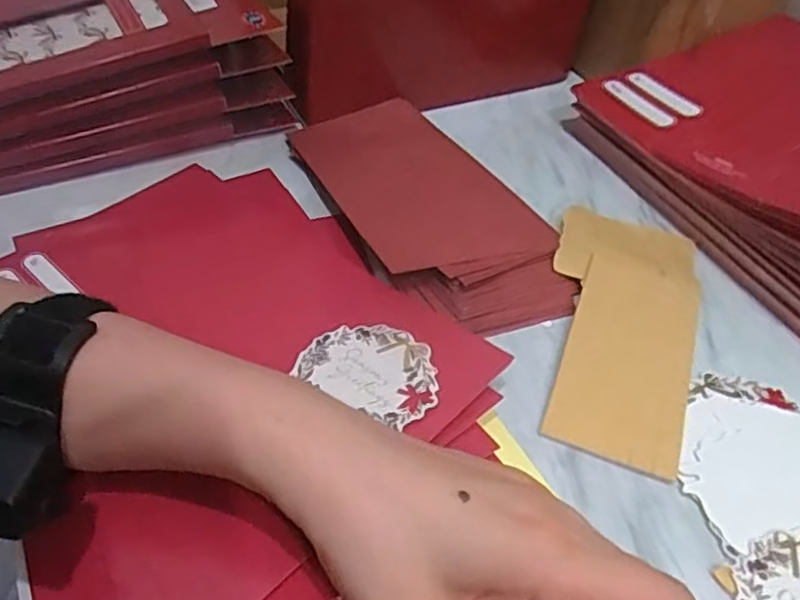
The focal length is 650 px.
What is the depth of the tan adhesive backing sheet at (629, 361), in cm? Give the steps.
Opposite edges: (638, 224), (609, 461)
Physical size ≈ 13.1 cm
Apparent size = √((638 − 609)² + (461 − 224)²) = 239 px
Depth = focal length × physical size ÷ apparent size = 650 × 13.1 ÷ 239 = 35.6 cm
